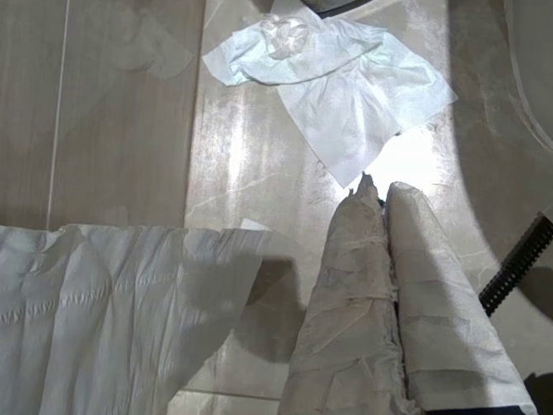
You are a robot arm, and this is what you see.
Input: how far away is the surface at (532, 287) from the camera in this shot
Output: 22.5 inches
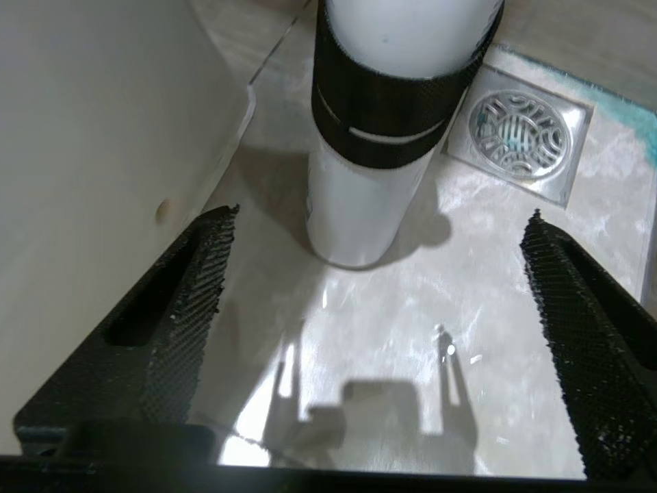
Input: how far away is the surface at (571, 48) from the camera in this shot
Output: 14.1 inches
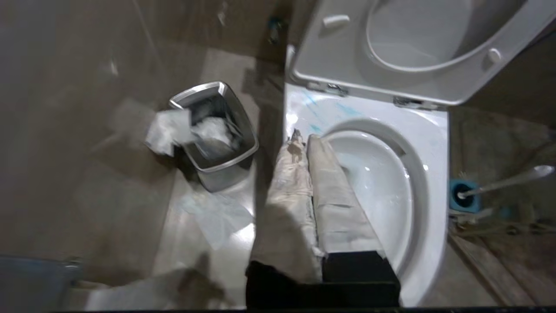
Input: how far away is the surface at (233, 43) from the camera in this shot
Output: 43.5 inches
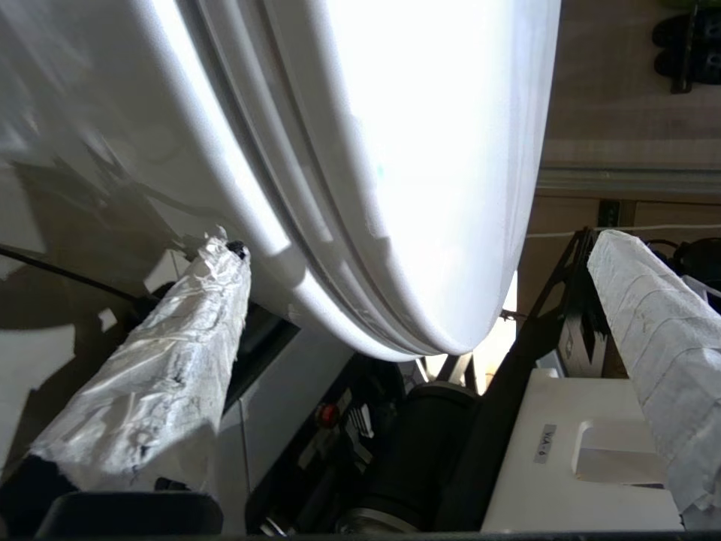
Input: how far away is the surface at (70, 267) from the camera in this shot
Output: 21.1 inches
